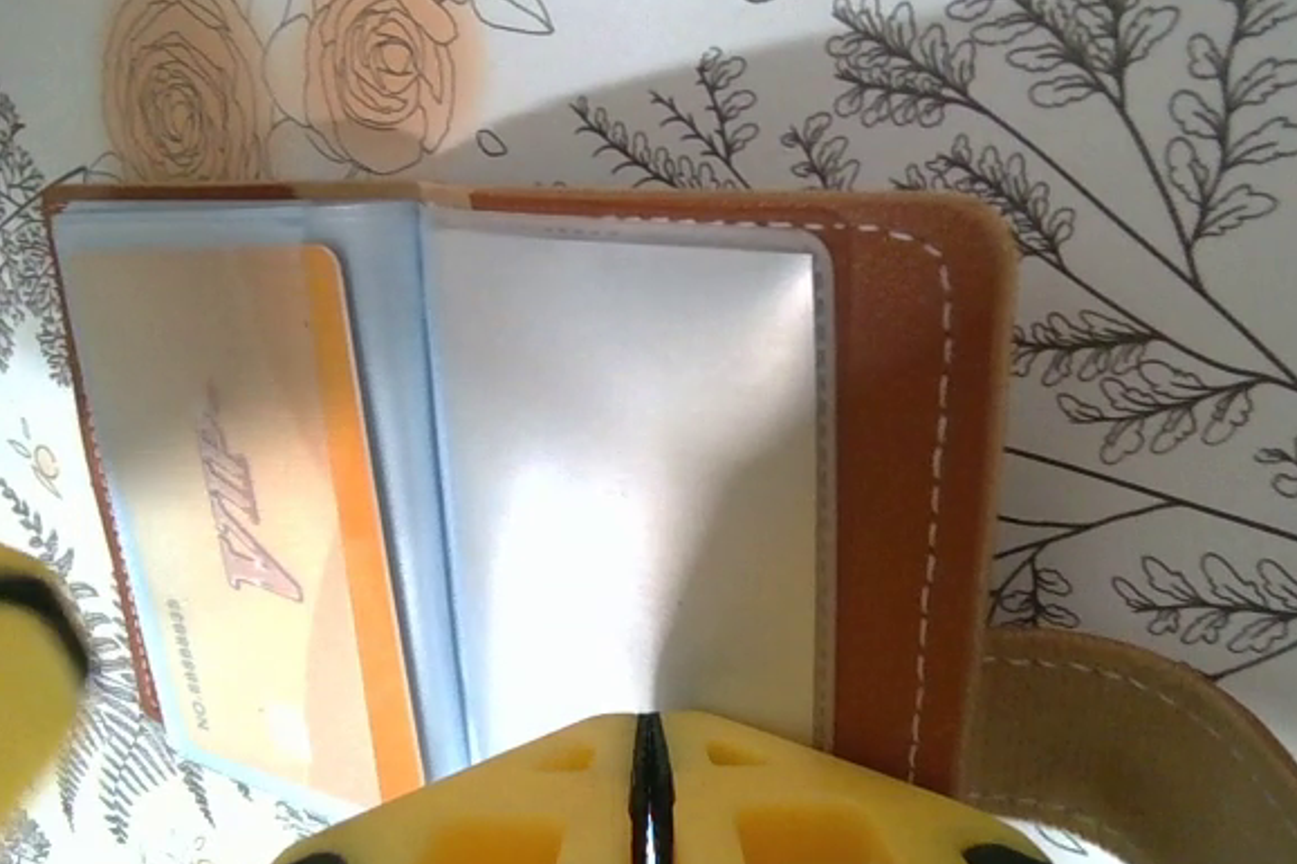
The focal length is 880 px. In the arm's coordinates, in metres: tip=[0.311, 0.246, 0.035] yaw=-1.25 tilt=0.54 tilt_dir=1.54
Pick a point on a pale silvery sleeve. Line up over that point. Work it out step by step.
Pale silvery sleeve: at (611, 485)
Spot straight below the gripper: (674, 723)
Gap right in the picture ≈ -0.008 m
Gap up in the picture ≈ 0.026 m
Picture right, in the arm's axes = (cos(yaw), sin(yaw)) = (cos(-1.25), sin(-1.25)) = (0.315, -0.949)
Picture up, in the arm's axes = (-sin(yaw), cos(yaw)) = (0.949, 0.315)
Move = gap right × picture right + gap up × picture up = -0.008 × (0.315, -0.949) + 0.026 × (0.949, 0.315) = (0.022, 0.016) m
New position = tip + move = (0.311, 0.246) + (0.022, 0.016) = (0.333, 0.262) m
Distance to move = √(0.022² + 0.016²) = 0.027 m
Lined up before the move (within 0.02 m)? 0.027 ≥ 0.02, so no
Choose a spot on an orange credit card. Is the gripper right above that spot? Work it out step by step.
Orange credit card: at (230, 530)
Spot straight below the gripper: (674, 723)
Gap right in the picture ≈ -0.081 m
Gap up in the picture ≈ 0.006 m
Picture right, in the arm's axes = (cos(yaw), sin(yaw)) = (cos(-1.25), sin(-1.25)) = (0.315, -0.949)
Picture up, in the arm's axes = (-sin(yaw), cos(yaw)) = (0.949, 0.315)
Move = gap right × picture right + gap up × picture up = -0.081 × (0.315, -0.949) + 0.006 × (0.949, 0.315) = (-0.020, 0.079) m
New position = tip + move = (0.311, 0.246) + (-0.020, 0.079) = (0.291, 0.325) m
Distance to move = √((-0.020)² + 0.079²) = 0.081 m
Lined up (within 0.02 m)? 0.081 ≥ 0.02, so no
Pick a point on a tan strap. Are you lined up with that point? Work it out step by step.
Tan strap: at (1150, 755)
Spot straight below the gripper: (674, 723)
Gap right in the picture ≈ 0.047 m
Gap up in the picture ≈ 0.001 m
Picture right, in the arm's axes = (cos(yaw), sin(yaw)) = (cos(-1.25), sin(-1.25)) = (0.315, -0.949)
Picture up, in the arm's axes = (-sin(yaw), cos(yaw)) = (0.949, 0.315)
Move = gap right × picture right + gap up × picture up = 0.047 × (0.315, -0.949) + 0.001 × (0.949, 0.315) = (0.016, -0.044) m
New position = tip + move = (0.311, 0.246) + (0.016, -0.044) = (0.327, 0.202) m
Distance to move = √(0.016² + (-0.044)²) = 0.047 m
Lined up (within 0.02 m)? 0.047 ≥ 0.02, so no
